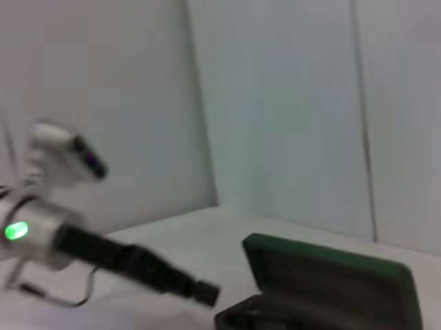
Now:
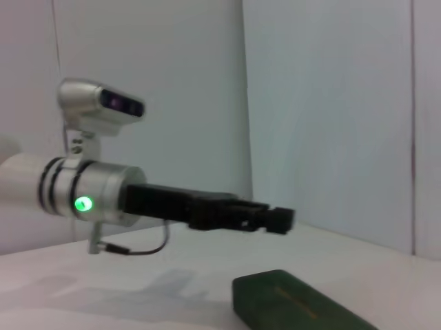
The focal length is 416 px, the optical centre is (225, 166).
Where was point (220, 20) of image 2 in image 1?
[159, 17]
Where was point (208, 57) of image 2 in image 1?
[150, 56]
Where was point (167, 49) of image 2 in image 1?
[105, 50]
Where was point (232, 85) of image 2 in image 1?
[178, 84]
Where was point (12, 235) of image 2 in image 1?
out of view
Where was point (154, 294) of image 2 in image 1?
[98, 317]
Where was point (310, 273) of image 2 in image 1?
hidden
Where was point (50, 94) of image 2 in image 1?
out of view
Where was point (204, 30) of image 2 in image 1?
[144, 28]
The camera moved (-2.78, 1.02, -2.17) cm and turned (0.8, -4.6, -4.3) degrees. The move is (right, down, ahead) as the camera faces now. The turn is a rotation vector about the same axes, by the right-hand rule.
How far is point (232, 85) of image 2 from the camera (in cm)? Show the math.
In image 1: (178, 84)
Lens distortion: small
Without the rotation = (178, 84) rotated by (-0.8, 4.6, 4.3) degrees = (218, 88)
Parallax in x = 218 - 232 = -14 px
Pixels from centre = 218 - 225 = -7 px
Depth = (focal length * move right - pixels from centre * move ahead) / parallax = (416 * (-2.78) - (-7) * (-2.17)) / (-14) = (-1156.48 - 15.19) / (-14) = -1171.67 / (-14) = 83.7 cm
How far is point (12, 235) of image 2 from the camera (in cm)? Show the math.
In image 1: out of view, so can't triangulate
Estimated depth ≈ 66.0 cm
